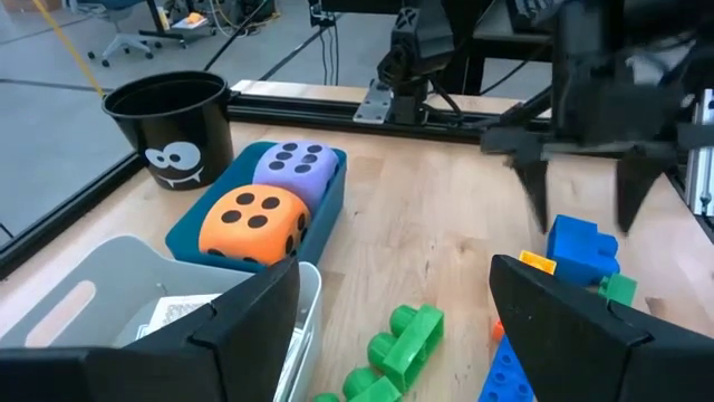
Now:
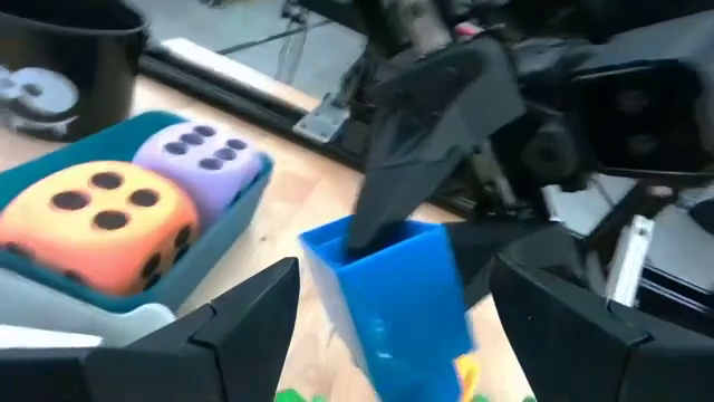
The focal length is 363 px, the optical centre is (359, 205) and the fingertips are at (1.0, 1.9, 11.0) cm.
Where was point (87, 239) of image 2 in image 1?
[249, 237]
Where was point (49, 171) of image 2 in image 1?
[212, 202]
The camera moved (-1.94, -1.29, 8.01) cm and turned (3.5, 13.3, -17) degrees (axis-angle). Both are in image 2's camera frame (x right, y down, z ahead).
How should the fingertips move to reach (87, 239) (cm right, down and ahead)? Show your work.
In image 1: (249, 237)
Lens distortion: small
Without the rotation = (249, 237) rotated by (-3.5, -13.3, 17) degrees = (140, 213)
Disparity in x = 140 - 87 = 53 px
Pixels from centre = 140 - 359 = -219 px
Depth = (focal length * move right - pixels from centre * move ahead) / disparity = (363 * (-1.94) - (-219) * 8.01) / 53 = (-704.22 - (-1754.19)) / 53 = 1049.97 / 53 = 19.8 cm
Right of the camera: about -15.1 cm
Down from the camera: about 1.9 cm
From the fingertips = (right, down, depth) - fingertips = (-15.1, 1.9, 19.8) - (1.0, 1.9, 11.0) = (-16.1, 0.0, 8.8) cm
Would the fingertips close on that exact spot? no
